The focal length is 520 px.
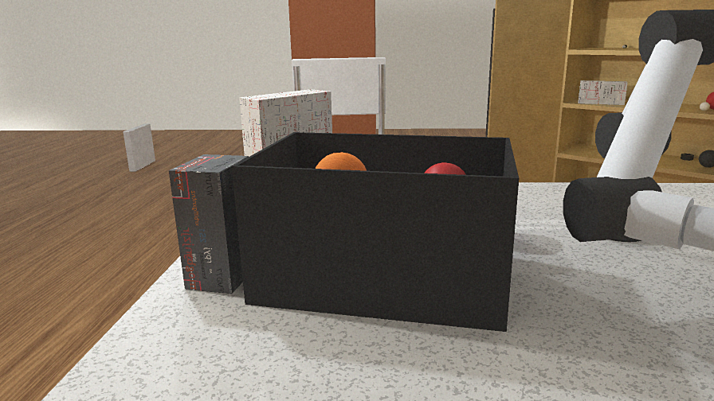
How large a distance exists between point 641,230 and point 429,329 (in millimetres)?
237

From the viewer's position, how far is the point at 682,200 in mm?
505

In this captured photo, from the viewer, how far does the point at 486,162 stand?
27.42 inches

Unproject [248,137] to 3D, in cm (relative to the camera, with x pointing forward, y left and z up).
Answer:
(86.7, 18.2, 10.6)

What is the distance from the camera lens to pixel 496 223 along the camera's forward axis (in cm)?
51.8

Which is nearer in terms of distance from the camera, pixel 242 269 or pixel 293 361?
pixel 293 361

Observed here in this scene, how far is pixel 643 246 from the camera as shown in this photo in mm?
760

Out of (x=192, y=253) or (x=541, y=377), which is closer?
(x=541, y=377)

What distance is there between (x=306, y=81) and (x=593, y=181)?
193.4 cm

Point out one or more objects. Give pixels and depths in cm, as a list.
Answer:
- box (207, 223): 61.9 cm

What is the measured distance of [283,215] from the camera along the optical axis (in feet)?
1.868

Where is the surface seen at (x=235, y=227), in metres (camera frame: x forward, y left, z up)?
(0.643, 0.150, -0.034)

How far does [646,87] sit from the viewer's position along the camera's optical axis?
0.606m

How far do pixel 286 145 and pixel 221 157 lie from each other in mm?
91

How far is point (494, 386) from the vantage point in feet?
1.539

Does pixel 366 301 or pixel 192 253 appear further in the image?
pixel 192 253

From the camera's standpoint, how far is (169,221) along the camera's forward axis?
9.230 feet

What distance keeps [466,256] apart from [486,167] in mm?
201
